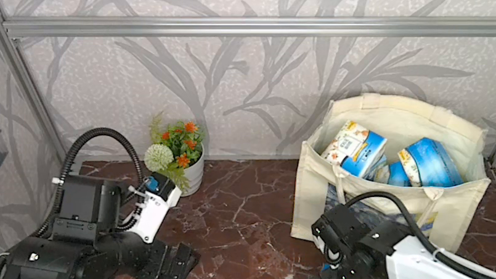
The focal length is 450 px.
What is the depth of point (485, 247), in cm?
105.4
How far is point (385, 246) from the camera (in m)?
0.62
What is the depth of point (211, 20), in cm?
96.2
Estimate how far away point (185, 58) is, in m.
1.04
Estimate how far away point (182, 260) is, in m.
0.63
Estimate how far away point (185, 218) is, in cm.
110.7
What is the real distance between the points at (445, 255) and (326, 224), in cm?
20.2
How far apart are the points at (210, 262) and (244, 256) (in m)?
0.08
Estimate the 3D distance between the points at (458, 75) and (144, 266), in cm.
87.5
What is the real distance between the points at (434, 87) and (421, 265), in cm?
67.6
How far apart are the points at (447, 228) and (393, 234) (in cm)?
30.1
